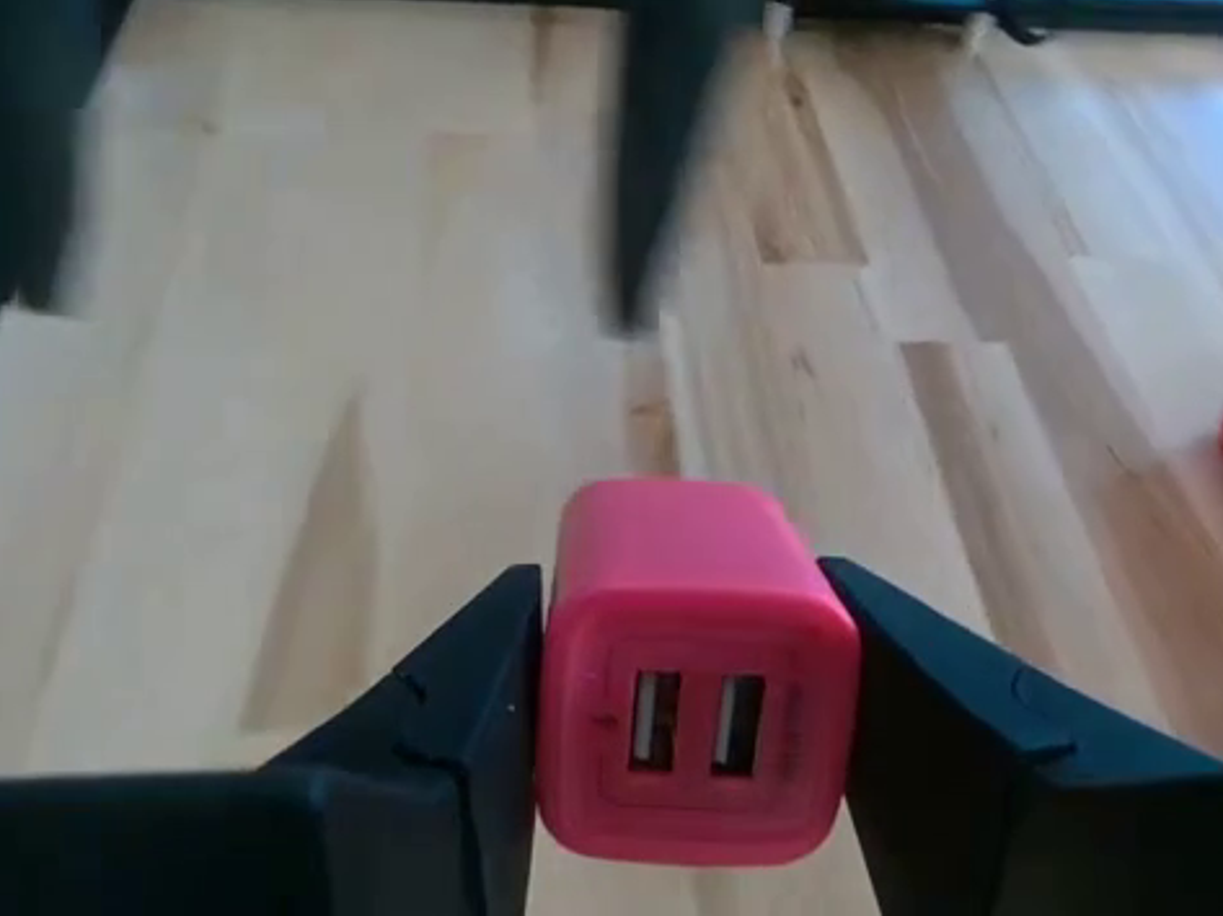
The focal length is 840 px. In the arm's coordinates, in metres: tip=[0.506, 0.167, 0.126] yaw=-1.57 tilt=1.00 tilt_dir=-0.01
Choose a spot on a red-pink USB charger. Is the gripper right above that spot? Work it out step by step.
Red-pink USB charger: at (704, 671)
Going straight down, the gripper lands at: (693, 589)
Error right in the picture ~ -0.002 m
Error up in the picture ~ -0.019 m
Picture right, in the arm's axes = (cos(yaw), sin(yaw)) = (cos(-1.57), sin(-1.57)) = (0.001, -1.000)
Picture up, in the arm's axes = (-sin(yaw), cos(yaw)) = (1.000, 0.001)
Move = error right * picture right + error up * picture up = -0.002 * (0.001, -1.000) + (-0.019) * (1.000, 0.001) = (-0.019, 0.002) m
Goal = tip + move = (0.506, 0.167) + (-0.019, 0.002) = (0.487, 0.169) m
Distance to move = sqrt((-0.019)**2 + 0.002**2) = 0.019 m
Lined up (within 0.02 m)? 0.019 < 0.02, so yes
